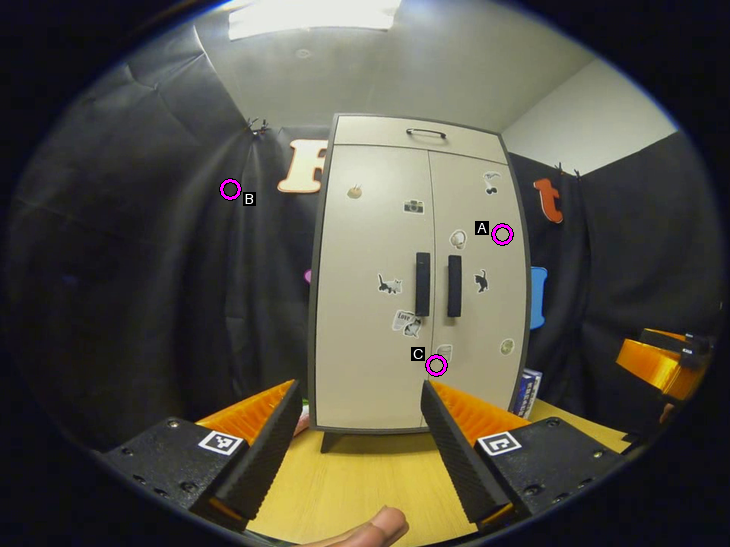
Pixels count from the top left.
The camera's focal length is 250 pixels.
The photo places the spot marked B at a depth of 78.7 centimeters.
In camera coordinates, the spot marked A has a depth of 52.7 centimeters.
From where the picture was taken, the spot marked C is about 48.4 centimeters away.
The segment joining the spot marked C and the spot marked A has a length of 39.0 centimeters.
